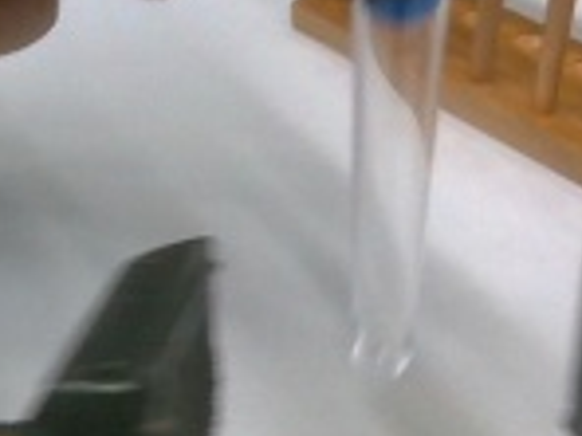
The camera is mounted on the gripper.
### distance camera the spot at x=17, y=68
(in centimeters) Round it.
41 cm.

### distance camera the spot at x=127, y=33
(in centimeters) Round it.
43 cm.

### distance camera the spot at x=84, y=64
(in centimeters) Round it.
41 cm.

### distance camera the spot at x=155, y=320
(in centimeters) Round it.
9 cm.

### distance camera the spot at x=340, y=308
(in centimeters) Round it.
29 cm.

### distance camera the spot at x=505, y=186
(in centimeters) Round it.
34 cm.

